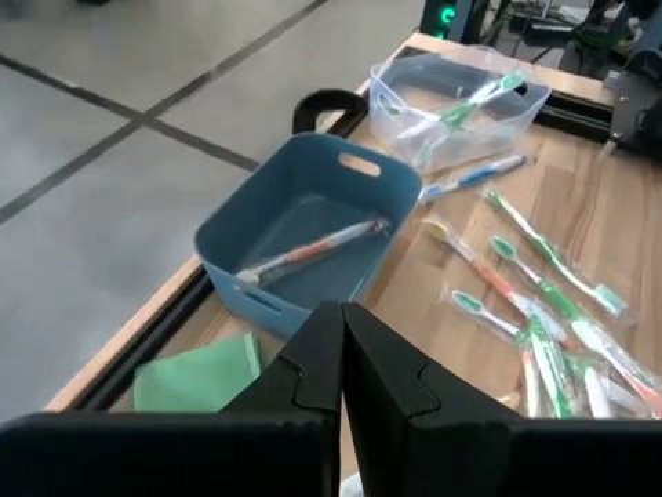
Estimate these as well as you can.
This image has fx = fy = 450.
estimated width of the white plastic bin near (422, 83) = 224 mm
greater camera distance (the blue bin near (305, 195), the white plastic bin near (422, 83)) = the white plastic bin
